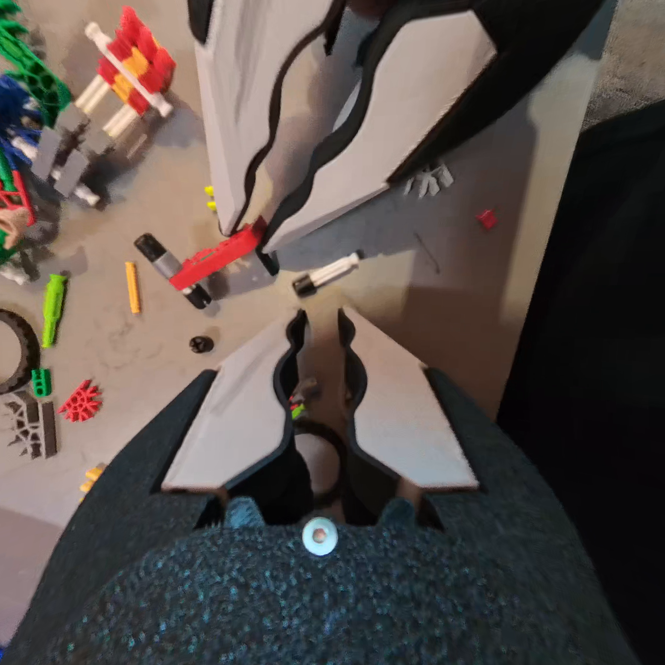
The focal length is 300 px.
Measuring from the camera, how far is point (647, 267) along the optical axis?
12.4 centimetres

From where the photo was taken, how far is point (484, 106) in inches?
3.49

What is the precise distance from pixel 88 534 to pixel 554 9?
148 millimetres

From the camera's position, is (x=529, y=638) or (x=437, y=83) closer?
(x=529, y=638)

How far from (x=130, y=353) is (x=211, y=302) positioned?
1.99 inches

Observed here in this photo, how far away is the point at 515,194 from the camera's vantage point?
155mm

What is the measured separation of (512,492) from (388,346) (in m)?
0.055

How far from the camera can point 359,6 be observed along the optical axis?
0.361ft

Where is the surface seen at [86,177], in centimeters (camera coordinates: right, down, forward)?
(-12.5, -7.8, 15.4)

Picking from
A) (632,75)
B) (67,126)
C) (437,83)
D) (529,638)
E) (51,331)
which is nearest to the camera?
(529,638)

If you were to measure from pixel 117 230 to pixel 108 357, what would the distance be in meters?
0.066

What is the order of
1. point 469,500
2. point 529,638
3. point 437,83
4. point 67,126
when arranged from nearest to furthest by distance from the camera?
point 529,638, point 469,500, point 437,83, point 67,126

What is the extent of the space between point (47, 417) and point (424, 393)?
7.33 inches

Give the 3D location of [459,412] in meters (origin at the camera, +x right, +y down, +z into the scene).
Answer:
(0.033, 0.021, 0.080)

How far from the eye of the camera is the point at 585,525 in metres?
0.117

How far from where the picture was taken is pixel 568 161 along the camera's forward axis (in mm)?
155

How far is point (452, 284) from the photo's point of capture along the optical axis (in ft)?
0.511

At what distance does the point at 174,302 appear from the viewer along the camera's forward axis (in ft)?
0.507

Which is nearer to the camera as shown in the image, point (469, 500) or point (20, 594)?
point (469, 500)

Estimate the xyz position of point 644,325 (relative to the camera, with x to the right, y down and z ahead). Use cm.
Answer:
(11.8, -0.2, 11.8)

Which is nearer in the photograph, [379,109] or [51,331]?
[379,109]

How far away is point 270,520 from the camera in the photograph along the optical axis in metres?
0.151
